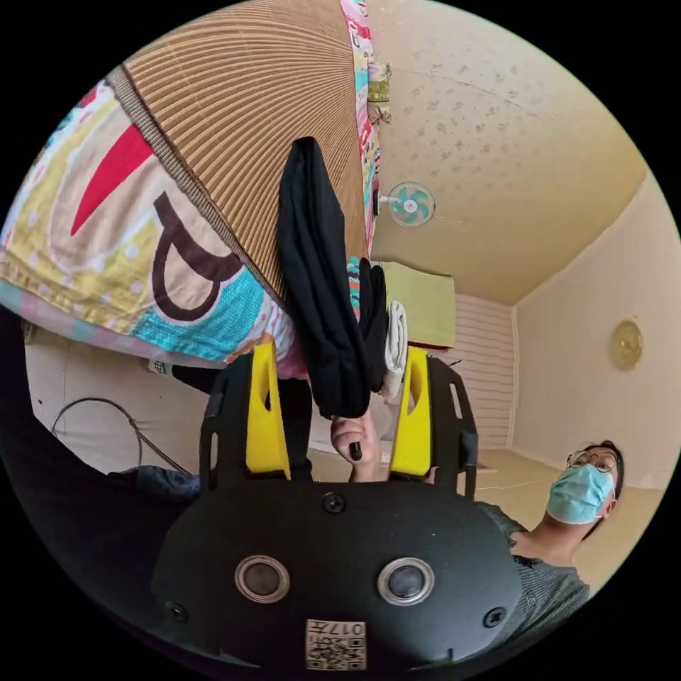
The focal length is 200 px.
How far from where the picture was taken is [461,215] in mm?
1663

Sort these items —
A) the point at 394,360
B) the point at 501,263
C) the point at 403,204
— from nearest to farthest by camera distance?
1. the point at 394,360
2. the point at 403,204
3. the point at 501,263

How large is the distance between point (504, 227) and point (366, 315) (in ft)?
7.558

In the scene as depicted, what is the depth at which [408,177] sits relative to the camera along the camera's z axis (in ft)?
4.609

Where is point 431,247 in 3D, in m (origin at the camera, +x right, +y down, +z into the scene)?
(1.154, -1.306, 2.258)

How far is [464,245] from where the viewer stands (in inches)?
81.42

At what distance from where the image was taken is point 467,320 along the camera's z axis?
9.317ft

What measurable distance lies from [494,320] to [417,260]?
5.616 ft

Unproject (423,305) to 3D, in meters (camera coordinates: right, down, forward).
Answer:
(1.131, -0.593, 2.622)

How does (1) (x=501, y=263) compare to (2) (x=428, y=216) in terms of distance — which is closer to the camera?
(2) (x=428, y=216)

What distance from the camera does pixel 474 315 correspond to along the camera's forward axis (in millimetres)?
2851

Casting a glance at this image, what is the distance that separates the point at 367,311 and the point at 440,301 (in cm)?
234.6

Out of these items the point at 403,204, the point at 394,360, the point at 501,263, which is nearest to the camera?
the point at 394,360

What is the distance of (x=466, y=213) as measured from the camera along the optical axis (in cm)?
162.0

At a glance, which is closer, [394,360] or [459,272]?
[394,360]

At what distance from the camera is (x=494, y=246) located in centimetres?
190.5

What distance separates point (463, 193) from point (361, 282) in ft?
5.794

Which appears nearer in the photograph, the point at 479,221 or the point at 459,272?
the point at 479,221

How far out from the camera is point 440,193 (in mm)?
1480

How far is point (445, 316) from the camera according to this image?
104.00 inches

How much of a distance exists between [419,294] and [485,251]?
110.3 centimetres

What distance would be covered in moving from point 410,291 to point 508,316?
2.015 metres

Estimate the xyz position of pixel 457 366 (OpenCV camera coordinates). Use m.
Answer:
(1.711, 0.273, 2.683)
